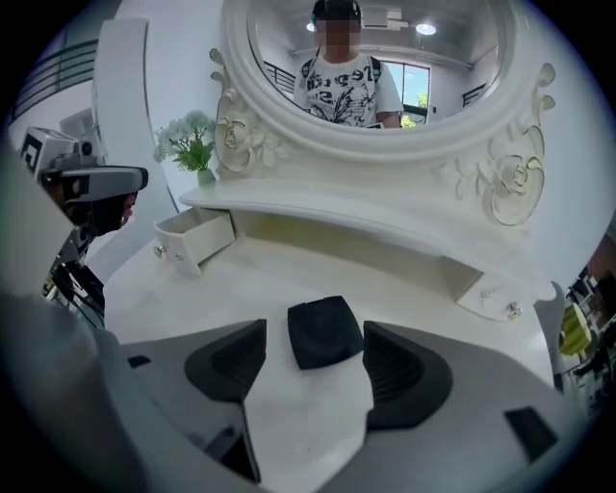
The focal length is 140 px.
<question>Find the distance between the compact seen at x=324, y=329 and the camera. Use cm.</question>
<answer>13.0</answer>
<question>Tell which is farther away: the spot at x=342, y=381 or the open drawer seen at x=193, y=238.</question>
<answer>open drawer seen at x=193, y=238</answer>
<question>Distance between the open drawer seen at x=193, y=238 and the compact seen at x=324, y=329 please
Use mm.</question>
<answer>224</answer>
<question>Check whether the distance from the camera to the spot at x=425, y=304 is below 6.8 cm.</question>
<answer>no</answer>
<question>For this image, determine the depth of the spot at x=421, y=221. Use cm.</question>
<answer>15.1</answer>
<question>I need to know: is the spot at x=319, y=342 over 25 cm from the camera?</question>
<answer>no</answer>
